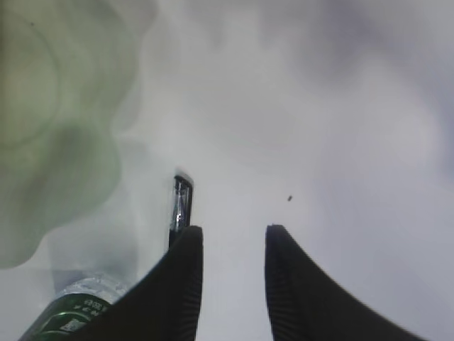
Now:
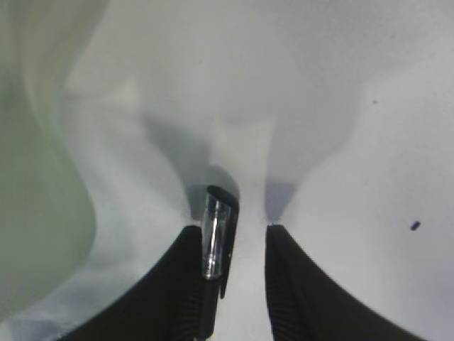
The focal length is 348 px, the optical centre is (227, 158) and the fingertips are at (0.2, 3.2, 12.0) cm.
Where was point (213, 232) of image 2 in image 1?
[178, 201]
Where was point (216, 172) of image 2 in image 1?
[178, 169]
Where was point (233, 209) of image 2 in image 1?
[190, 188]
